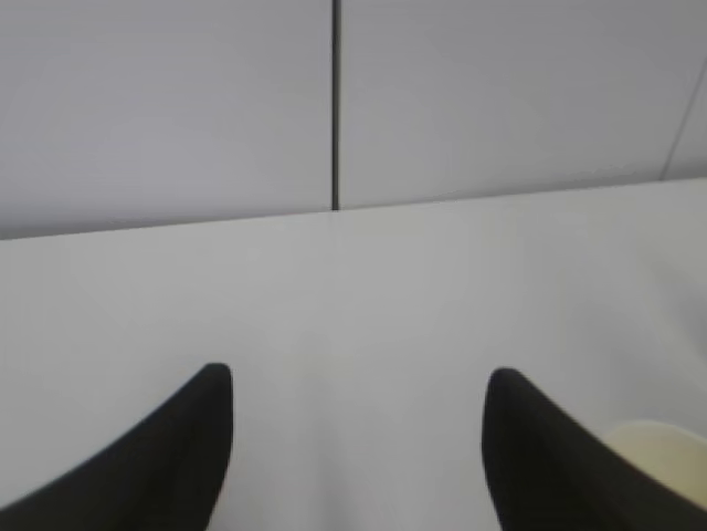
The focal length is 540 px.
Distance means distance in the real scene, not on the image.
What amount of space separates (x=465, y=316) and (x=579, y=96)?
0.860 feet

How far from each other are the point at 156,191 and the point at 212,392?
0.455 meters

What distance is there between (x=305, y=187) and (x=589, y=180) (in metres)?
0.318

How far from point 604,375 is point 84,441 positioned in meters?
0.348

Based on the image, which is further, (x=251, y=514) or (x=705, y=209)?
(x=705, y=209)

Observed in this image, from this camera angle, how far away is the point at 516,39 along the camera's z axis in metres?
0.485

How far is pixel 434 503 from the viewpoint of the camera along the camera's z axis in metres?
0.310

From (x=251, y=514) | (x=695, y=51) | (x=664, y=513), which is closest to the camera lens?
(x=664, y=513)

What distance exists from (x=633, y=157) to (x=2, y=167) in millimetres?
623

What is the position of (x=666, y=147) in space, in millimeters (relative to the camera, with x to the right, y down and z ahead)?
(341, -109, 597)

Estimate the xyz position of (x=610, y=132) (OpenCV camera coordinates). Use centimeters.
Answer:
(26.7, -12.0, 57.0)

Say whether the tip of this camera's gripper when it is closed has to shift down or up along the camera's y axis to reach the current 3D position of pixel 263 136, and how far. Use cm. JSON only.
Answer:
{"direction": "up", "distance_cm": 13.3}

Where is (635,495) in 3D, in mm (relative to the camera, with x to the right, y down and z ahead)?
(38, 33, 74)

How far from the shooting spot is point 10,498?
1.031 feet

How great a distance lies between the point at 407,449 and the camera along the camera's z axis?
1.109 feet

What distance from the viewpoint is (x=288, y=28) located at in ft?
1.450

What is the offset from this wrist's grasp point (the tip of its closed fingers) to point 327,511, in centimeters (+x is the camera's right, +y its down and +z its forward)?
(-1.7, 11.6, 18.6)

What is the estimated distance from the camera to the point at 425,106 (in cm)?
51.0

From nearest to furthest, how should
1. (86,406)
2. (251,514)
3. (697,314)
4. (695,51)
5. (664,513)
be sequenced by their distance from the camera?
1. (664,513)
2. (251,514)
3. (86,406)
4. (697,314)
5. (695,51)

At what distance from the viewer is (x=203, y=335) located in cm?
41.8

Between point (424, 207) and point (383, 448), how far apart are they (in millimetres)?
286

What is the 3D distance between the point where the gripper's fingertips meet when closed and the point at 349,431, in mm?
243

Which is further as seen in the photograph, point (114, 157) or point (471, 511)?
point (114, 157)

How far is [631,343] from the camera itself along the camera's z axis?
0.407 m

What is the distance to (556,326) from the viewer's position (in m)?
0.422

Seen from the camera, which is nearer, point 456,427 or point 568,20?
point 456,427

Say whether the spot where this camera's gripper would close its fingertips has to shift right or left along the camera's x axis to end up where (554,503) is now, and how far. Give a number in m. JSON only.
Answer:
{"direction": "right", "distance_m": 0.029}
